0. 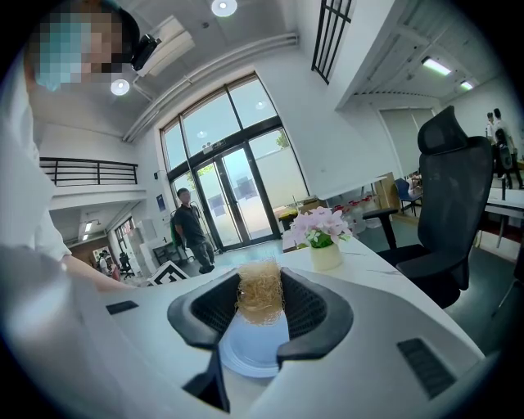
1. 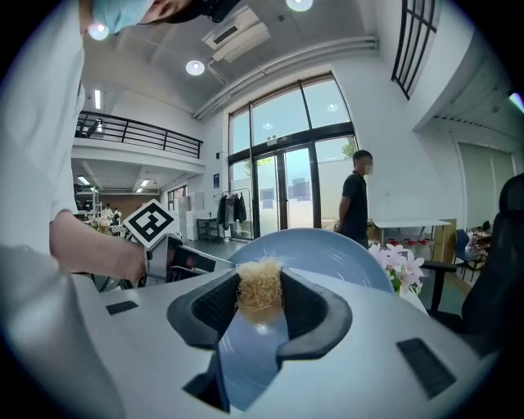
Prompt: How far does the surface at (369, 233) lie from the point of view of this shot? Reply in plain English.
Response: 147 cm.

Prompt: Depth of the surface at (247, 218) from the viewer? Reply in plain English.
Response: Somewhere near 336 cm.

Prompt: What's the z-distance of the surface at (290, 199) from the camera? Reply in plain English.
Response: Approximately 280 cm.

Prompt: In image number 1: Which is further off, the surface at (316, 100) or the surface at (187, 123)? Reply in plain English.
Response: Probably the surface at (187, 123).

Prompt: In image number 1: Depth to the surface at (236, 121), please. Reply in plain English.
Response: Roughly 364 cm.

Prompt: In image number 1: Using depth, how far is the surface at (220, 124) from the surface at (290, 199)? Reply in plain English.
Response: approx 337 cm

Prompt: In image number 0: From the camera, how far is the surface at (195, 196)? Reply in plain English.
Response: Depth: 306 cm.

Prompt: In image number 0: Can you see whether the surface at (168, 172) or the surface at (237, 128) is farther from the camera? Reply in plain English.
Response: The surface at (168, 172).

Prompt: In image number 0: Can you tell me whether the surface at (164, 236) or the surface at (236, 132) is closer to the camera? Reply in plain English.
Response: The surface at (236, 132) is the nearer one.

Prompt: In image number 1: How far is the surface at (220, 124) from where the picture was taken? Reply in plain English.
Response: About 359 cm.

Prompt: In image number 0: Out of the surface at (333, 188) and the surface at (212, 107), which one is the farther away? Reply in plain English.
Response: The surface at (212, 107), I'd say.

